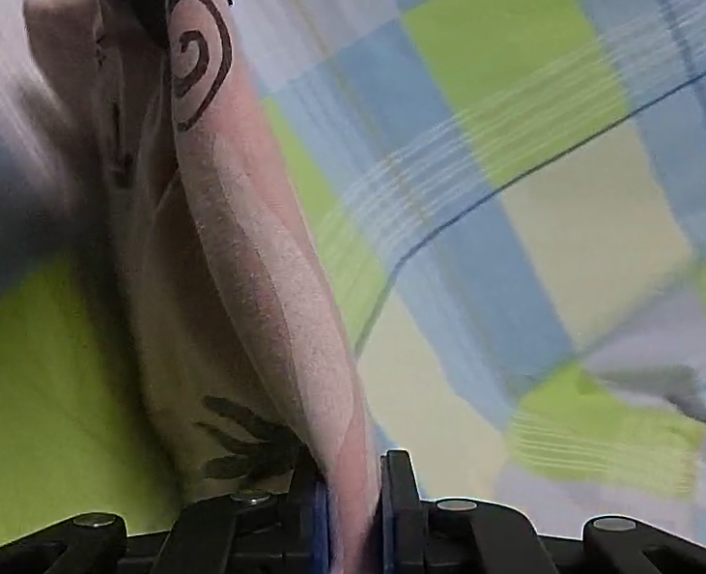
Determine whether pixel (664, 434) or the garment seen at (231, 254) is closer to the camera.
garment seen at (231, 254)
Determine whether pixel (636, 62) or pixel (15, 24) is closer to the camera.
pixel (15, 24)
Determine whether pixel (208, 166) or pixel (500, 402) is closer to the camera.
pixel (208, 166)
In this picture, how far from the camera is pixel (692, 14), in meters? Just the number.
0.580
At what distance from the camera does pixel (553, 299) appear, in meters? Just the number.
0.661
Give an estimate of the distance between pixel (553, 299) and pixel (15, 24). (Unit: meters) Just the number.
0.526
